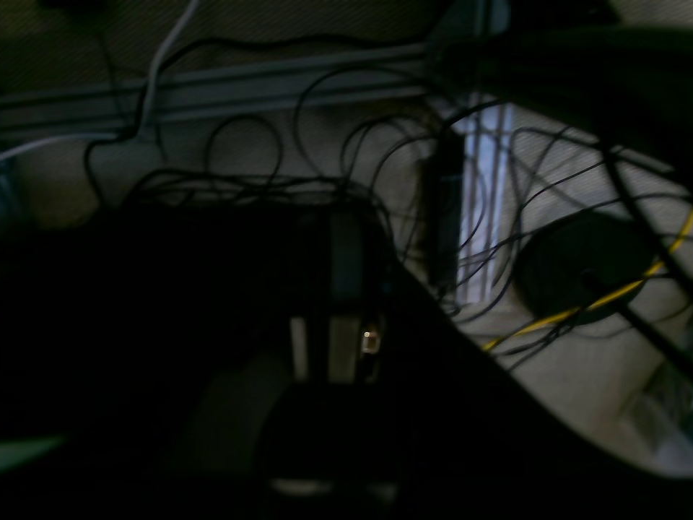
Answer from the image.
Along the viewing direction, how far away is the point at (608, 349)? about 0.813 metres
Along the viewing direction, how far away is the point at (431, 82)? about 0.535 metres
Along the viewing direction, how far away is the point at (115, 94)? about 0.566 metres
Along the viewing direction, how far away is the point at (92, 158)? about 0.661 metres
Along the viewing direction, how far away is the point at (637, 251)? about 0.658 metres
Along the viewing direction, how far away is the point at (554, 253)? about 0.671 metres
